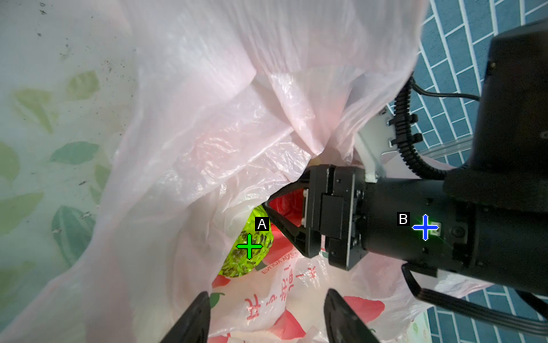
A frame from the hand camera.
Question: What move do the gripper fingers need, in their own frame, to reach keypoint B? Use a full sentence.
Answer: The TCP reaches keypoint B after a tool-frame translation of 7.6 centimeters right, 3.1 centimeters up and 1.1 centimeters forward.

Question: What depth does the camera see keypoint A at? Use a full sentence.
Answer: The camera sees keypoint A at a depth of 15.5 centimeters.

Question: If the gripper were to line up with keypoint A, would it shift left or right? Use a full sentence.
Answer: Horizontally, keypoint A is offset from the gripper to the left.

